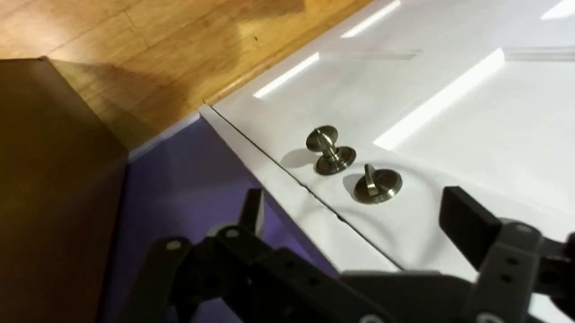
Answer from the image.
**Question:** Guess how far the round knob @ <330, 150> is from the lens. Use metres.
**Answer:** About 0.492 m.

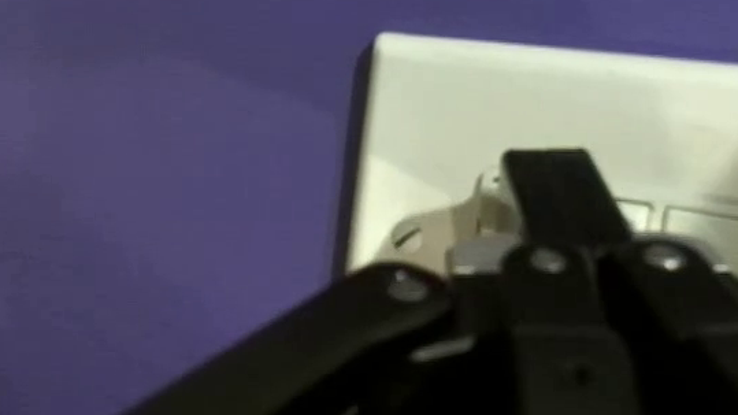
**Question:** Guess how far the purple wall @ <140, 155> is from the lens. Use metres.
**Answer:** About 0.235 m.

